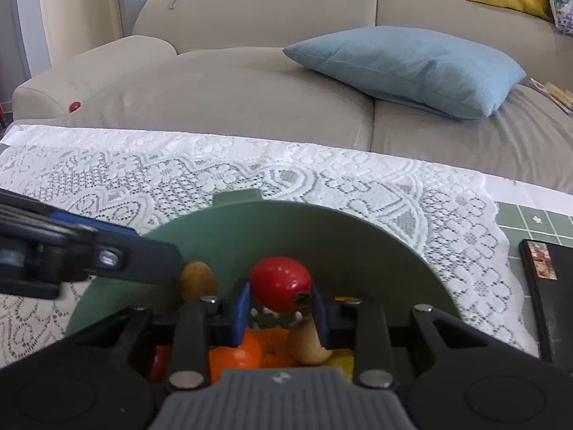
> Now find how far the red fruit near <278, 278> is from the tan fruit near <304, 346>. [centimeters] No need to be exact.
4 centimeters
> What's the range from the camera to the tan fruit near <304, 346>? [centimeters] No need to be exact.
15 centimeters
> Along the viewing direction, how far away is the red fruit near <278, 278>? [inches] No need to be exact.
6 inches
